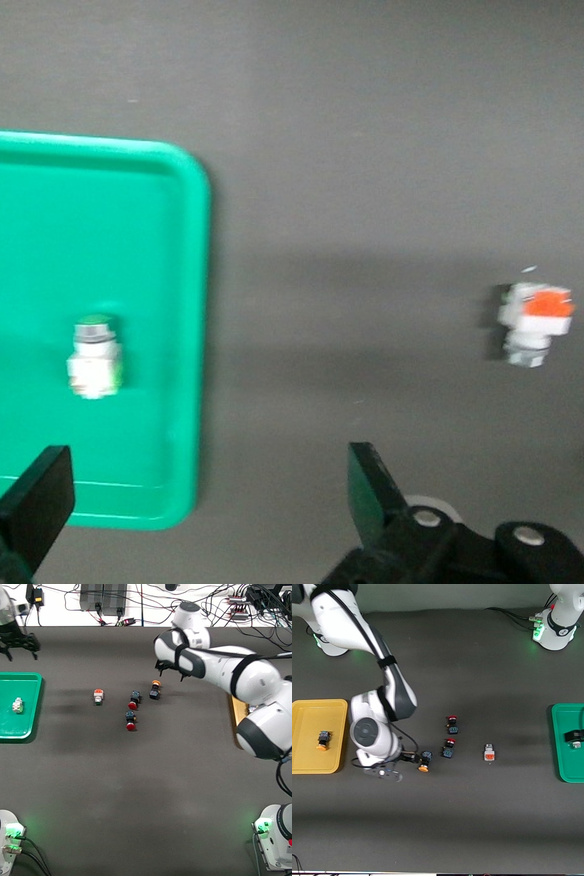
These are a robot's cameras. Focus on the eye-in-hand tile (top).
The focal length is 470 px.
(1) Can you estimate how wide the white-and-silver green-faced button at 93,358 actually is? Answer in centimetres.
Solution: I'd put it at 4.1 centimeters.
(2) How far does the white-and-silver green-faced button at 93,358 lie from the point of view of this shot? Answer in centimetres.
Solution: It's about 36.6 centimeters away.
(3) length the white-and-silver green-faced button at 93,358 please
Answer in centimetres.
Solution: It's about 6.1 centimeters long.
